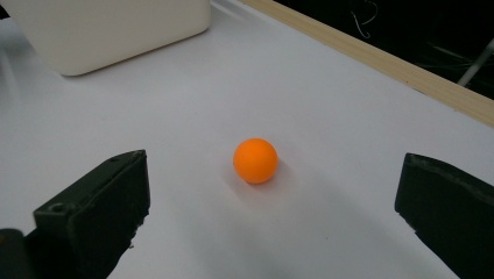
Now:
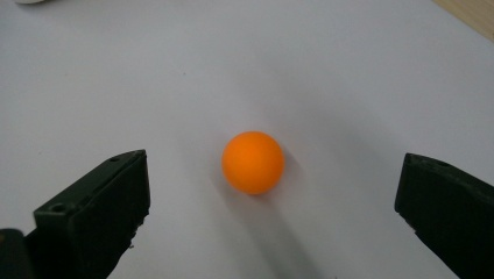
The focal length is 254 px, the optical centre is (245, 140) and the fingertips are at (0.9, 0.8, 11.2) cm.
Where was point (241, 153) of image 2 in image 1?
[245, 151]
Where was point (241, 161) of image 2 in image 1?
[245, 156]
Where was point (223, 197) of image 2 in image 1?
[231, 188]
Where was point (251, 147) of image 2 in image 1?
[253, 147]
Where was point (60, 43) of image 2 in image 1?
[97, 99]
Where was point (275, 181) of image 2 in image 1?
[272, 173]
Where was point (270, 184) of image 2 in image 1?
[268, 174]
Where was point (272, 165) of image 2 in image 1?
[268, 160]
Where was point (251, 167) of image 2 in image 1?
[252, 161]
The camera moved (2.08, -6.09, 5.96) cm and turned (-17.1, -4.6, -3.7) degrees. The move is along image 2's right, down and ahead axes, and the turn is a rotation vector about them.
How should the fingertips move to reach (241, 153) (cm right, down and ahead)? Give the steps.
In image 1: (245, 151)
Lens distortion: small
Without the rotation = (245, 151) rotated by (17.1, 4.6, 3.7) degrees = (268, 74)
Disparity in y = 74 - 153 = -79 px
Pixels from centre = 74 - 140 = -66 px
Depth = (focal length * move down - pixels from centre * move ahead) / disparity = (254 * (-6.09) - (-66) * 5.96) / (-79) = (-1546.86 - (-393.36)) / (-79) = -1153.5 / (-79) = 14.6 cm
Right of the camera = (x - centre x) * depth / focal length = (241 - 245) * 14.6 / 254 = -0.2 cm
Down from the camera = (y - centre y) * depth / focal length = (153 - 140) * 14.6 / 254 = 0.7 cm
From the fingertips = (right, down, depth) - fingertips = (-0.2, 0.7, 14.6) - (0.9, 0.8, 11.2) = (-1.1, -0.1, 3.4) cm
Between the fingers? no
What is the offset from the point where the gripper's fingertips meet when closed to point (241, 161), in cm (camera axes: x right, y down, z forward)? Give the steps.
In image 1: (245, 156)
Lens distortion: small
Without the rotation = (245, 156) rotated by (17.1, 4.6, 3.7) degrees = (267, 80)
Disparity in y = 80 - 161 = -81 px
Pixels from centre = 80 - 140 = -60 px
Depth = (focal length * move down - pixels from centre * move ahead) / disparity = (254 * (-6.09) - (-60) * 5.96) / (-81) = (-1546.86 - (-357.6)) / (-81) = -1189.26 / (-81) = 14.7 cm
Right of the camera = (x - centre x) * depth / focal length = (241 - 245) * 14.7 / 254 = -0.2 cm
Down from the camera = (y - centre y) * depth / focal length = (161 - 140) * 14.7 / 254 = 1.2 cm
From the fingertips = (right, down, depth) - fingertips = (-0.2, 1.2, 14.7) - (0.9, 0.8, 11.2) = (-1.1, 0.4, 3.5) cm
Between the fingers? no
